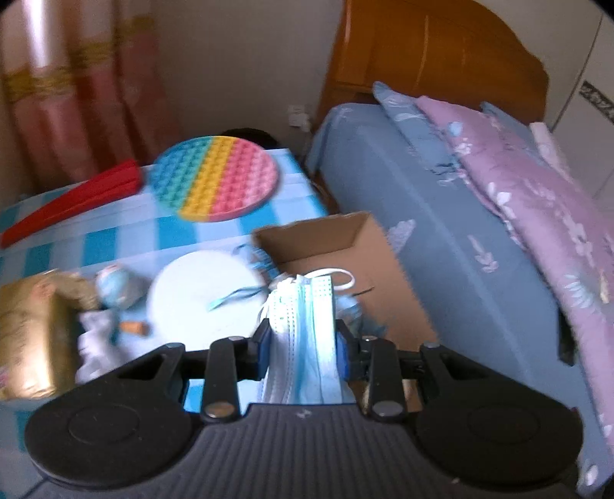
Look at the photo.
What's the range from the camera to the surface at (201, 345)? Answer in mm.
201 mm.

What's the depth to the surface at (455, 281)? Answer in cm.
59.5 cm.

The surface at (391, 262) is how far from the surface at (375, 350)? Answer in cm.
21.2 cm.

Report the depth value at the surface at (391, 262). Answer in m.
0.292 m.

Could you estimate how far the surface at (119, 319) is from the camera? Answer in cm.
26.0 cm.

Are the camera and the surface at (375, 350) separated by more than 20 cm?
No.

